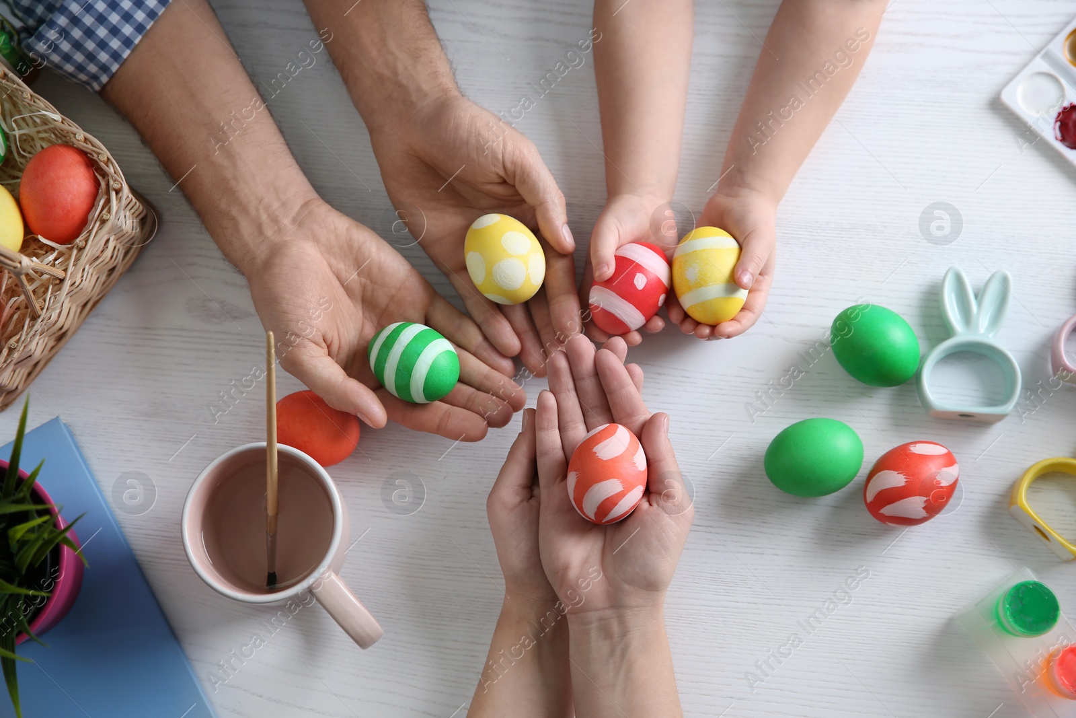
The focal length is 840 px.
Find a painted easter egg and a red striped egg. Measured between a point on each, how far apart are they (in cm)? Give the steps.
Painted easter egg: at (58, 193), depth: about 48.5 cm
Red striped egg: at (607, 474), depth: about 44.3 cm
Offset across the image: about 35.1 cm
Depth offset = 48.5 - 44.3 = 4.2 cm
Distance = sqrt(offset across the image^2 + depth offset^2) = sqrt(35.1^2 + 4.2^2) = 35.4 cm
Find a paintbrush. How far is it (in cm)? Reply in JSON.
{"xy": [270, 461], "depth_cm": 42.5}
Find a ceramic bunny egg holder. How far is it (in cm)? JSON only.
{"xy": [975, 340], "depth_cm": 53.1}
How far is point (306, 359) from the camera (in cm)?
49.1
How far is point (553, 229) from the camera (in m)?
0.521
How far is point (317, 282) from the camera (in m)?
0.520
